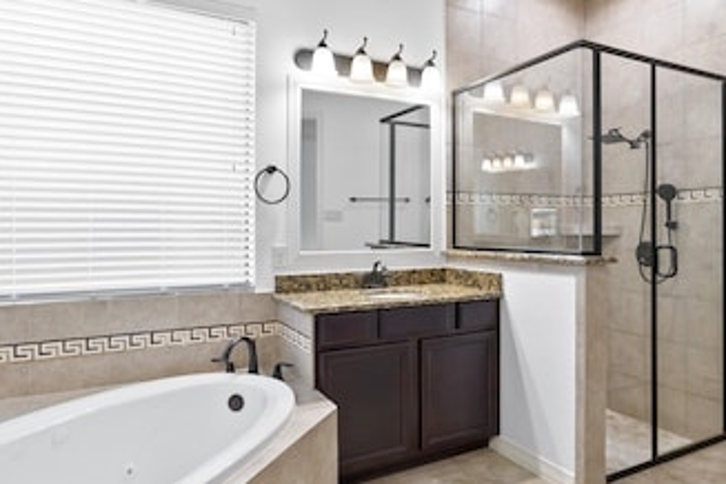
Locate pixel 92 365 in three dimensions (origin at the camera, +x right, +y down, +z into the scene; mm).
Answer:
(-1108, 506, 2404)

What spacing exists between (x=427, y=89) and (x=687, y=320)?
1.90 metres

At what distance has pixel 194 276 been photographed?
261 cm

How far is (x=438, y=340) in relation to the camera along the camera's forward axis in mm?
2580

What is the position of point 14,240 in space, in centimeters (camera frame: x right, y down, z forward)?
(-136, -1, 229)

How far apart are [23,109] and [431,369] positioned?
2028 mm

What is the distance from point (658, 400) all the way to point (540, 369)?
0.81 m

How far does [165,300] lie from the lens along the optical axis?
2530 mm

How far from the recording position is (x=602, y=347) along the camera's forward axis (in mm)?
2269

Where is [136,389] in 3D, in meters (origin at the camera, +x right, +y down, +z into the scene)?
(-0.87, 0.57, 2.25)

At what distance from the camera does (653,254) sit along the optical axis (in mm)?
2790

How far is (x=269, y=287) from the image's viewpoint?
274 cm

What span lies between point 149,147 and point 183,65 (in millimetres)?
406

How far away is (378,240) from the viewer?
3.03m

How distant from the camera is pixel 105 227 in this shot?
8.00 ft

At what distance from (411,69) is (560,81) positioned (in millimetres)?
858

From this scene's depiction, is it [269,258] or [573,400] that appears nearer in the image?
[573,400]

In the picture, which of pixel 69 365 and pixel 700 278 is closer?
pixel 69 365

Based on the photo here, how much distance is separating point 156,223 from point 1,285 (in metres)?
0.61

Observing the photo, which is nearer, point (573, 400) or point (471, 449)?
point (573, 400)

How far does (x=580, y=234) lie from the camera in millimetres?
2366
